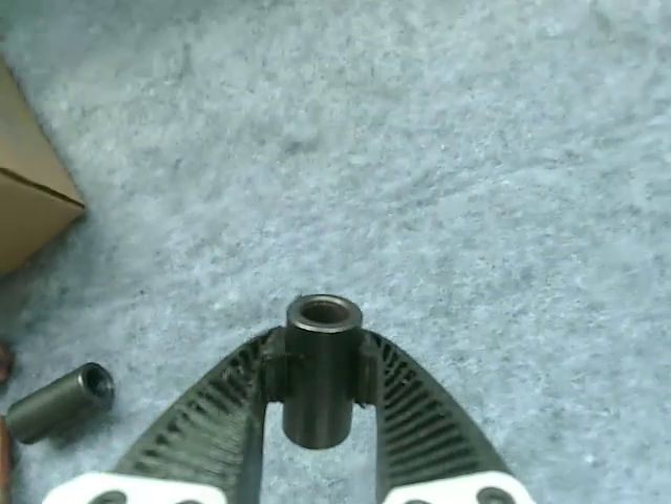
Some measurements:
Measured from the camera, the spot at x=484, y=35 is 19.2 centimetres away.
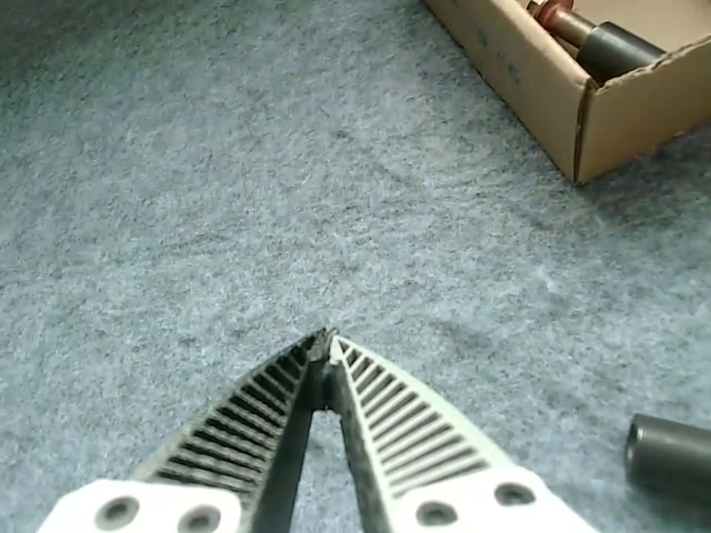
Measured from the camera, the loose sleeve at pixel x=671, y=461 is 12.6 centimetres away.
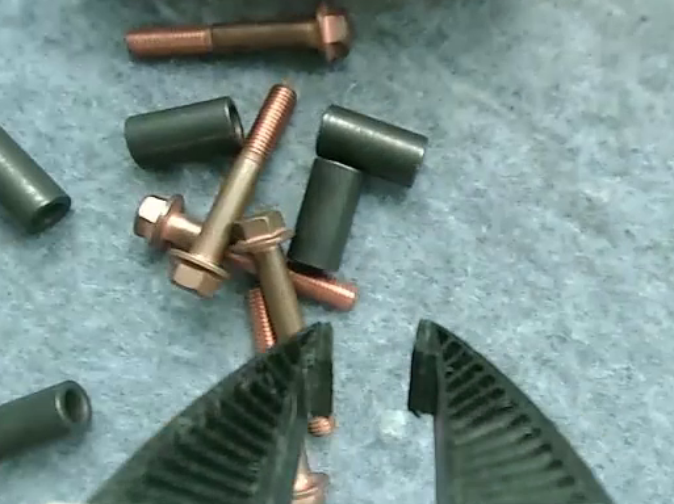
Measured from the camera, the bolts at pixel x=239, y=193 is 19.0 centimetres away.
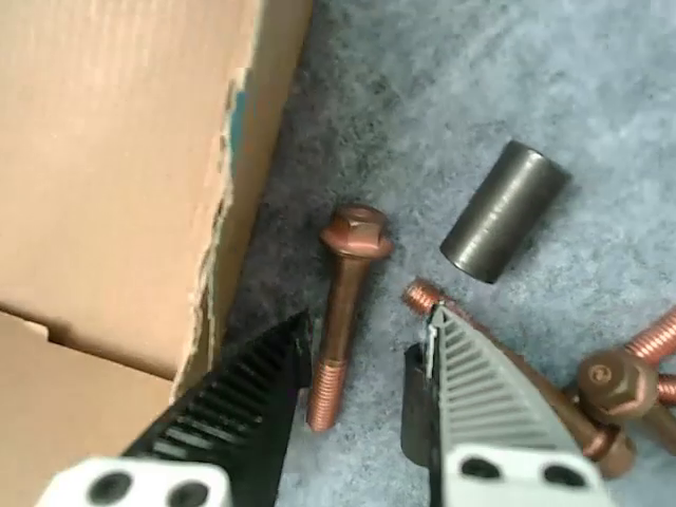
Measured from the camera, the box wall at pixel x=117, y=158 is 13.6 centimetres away.
